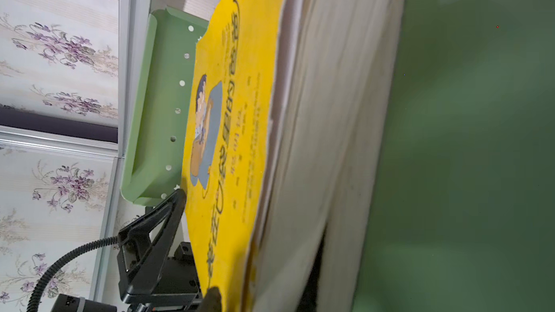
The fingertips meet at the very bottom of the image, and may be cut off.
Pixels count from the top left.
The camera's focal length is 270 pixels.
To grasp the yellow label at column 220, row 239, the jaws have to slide left.
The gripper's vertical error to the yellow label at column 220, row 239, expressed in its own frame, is 0.8 cm up.
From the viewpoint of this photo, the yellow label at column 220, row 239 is 10.9 cm away.
